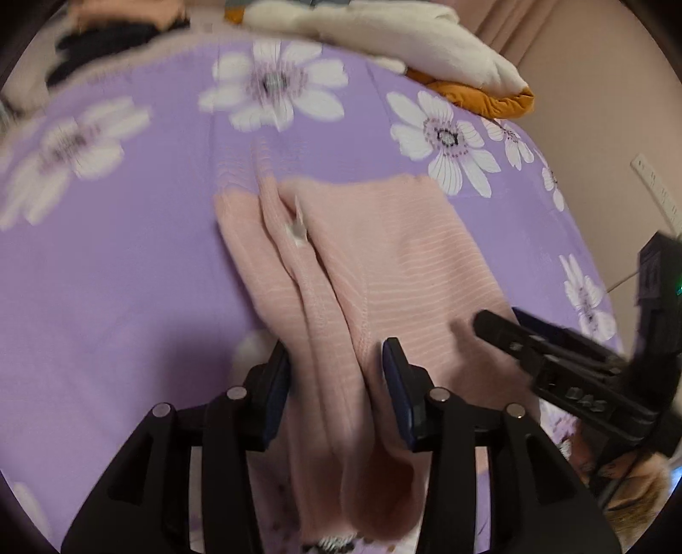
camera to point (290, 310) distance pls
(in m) I'd estimate 0.119 m.
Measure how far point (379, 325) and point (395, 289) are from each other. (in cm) Somewhere around 2.9 cm.
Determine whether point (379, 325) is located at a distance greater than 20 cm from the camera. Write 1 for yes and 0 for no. 0
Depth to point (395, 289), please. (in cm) It's 16.0 cm away.
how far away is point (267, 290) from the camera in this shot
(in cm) Somewhere near 12.3 cm.
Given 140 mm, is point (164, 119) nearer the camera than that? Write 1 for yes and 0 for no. 0
